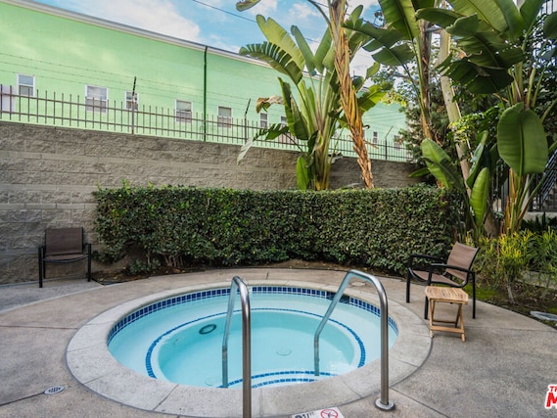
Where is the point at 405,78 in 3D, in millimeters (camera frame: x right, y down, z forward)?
(3979, -4070, 9916)

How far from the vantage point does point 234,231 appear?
677 centimetres

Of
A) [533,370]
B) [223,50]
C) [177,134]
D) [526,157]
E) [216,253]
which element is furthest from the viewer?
[223,50]

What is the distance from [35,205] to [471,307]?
7214 millimetres

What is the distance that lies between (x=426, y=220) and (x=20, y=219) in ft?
23.5

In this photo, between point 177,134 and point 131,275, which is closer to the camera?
point 131,275

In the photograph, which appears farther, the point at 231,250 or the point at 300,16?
the point at 300,16

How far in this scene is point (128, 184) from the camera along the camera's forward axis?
21.6ft

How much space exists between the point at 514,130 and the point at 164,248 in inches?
237

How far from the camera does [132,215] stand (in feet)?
19.4

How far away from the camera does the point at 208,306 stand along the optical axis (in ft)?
16.3

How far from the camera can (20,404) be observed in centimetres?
215

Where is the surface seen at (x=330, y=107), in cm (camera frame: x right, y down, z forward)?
(128, -251, 783)

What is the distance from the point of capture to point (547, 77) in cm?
569

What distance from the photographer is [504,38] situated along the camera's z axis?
4.84m

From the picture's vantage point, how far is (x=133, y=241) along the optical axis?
6.20 metres

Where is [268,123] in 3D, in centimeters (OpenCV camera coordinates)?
(-39, -344, 1282)

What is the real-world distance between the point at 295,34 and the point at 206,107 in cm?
477

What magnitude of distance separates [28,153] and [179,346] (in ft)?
14.9

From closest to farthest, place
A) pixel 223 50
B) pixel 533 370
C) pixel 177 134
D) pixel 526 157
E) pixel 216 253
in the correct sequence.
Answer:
pixel 533 370, pixel 526 157, pixel 216 253, pixel 177 134, pixel 223 50

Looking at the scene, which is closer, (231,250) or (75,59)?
(231,250)

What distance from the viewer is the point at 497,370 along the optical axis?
8.69ft

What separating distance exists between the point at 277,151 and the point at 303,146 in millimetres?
785
